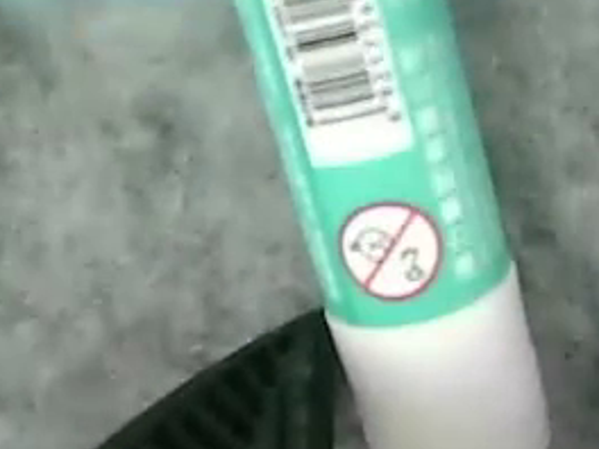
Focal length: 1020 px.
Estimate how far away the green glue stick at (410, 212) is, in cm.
11.0
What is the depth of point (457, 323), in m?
0.109
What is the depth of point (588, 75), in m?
0.109
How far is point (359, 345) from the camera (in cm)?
11.2
